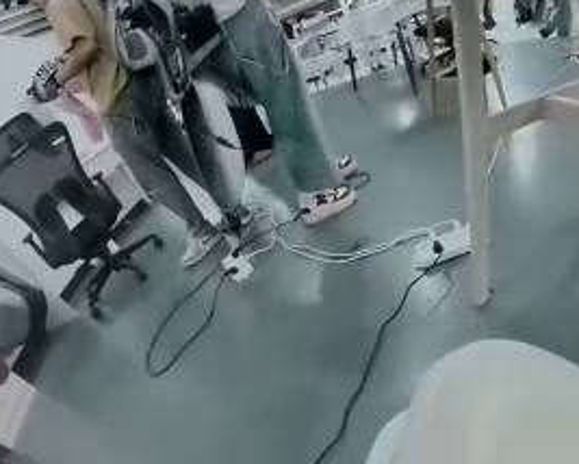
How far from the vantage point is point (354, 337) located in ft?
2.790

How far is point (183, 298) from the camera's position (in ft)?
5.171

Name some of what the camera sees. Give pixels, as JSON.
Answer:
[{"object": "pale lid", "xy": [551, 430]}]

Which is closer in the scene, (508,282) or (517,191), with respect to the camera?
(508,282)

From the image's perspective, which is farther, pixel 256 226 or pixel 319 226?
pixel 256 226

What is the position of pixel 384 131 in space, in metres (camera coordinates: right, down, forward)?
(0.574, -0.663, 2.075)

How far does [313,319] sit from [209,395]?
408 mm

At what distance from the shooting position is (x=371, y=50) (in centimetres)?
378.7

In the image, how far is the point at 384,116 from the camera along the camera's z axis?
7.676 ft

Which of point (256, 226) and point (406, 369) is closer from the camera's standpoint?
point (406, 369)

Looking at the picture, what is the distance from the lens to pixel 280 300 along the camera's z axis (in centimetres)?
116.4

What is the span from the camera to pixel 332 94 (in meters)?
3.863

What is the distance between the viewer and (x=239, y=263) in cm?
146.5

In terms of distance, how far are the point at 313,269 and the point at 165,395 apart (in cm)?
69.1

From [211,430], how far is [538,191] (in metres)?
1.318

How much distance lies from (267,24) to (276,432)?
137.2 centimetres

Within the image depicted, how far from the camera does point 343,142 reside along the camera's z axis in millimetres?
2250

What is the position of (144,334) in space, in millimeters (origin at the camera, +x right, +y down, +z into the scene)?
(-697, 443, 1525)
